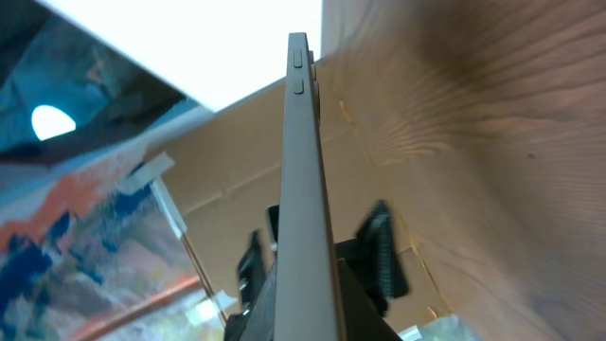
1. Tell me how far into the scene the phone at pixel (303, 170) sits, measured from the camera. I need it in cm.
9.2 centimeters
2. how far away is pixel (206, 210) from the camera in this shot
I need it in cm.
91.2 centimeters
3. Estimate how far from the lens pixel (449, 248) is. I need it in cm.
57.7 centimeters
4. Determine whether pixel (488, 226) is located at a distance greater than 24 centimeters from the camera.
yes
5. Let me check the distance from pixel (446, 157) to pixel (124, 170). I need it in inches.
35.5 inches
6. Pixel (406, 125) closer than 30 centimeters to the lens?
no
